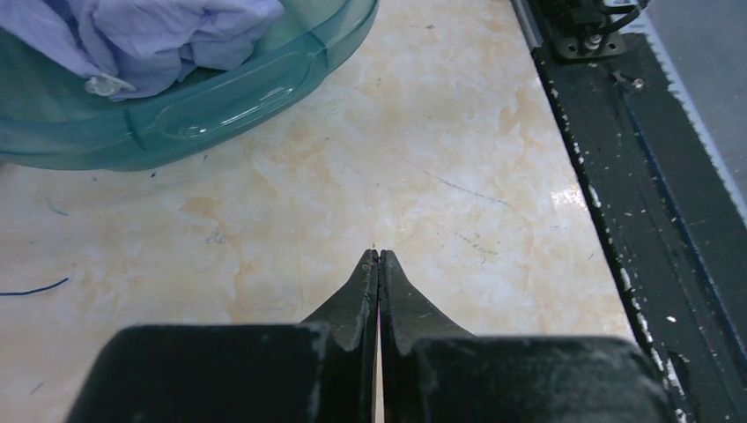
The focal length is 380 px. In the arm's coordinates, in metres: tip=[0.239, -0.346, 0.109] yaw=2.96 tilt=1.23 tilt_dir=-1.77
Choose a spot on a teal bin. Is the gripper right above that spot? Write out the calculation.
Teal bin: pixel (69, 129)
Where the gripper would land: (370, 297)
Error right in the image ≈ -0.137 m
Error up in the image ≈ 0.057 m
Image right, in the arm's axes = (cos(yaw), sin(yaw)) = (cos(2.96), sin(2.96)) = (-0.984, 0.181)
Image up, in the arm's axes = (-sin(yaw), cos(yaw)) = (-0.181, -0.984)
Move = error right × image right + error up × image up = -0.137 × (-0.984, 0.181) + 0.057 × (-0.181, -0.984) = (0.124, -0.081) m
New position = tip + move = (0.239, -0.346) + (0.124, -0.081) = (0.363, -0.427) m
Distance to move = √(0.124² + (-0.081)²) = 0.148 m
Lined up (within 0.02 m)? 0.148 ≥ 0.02, so no
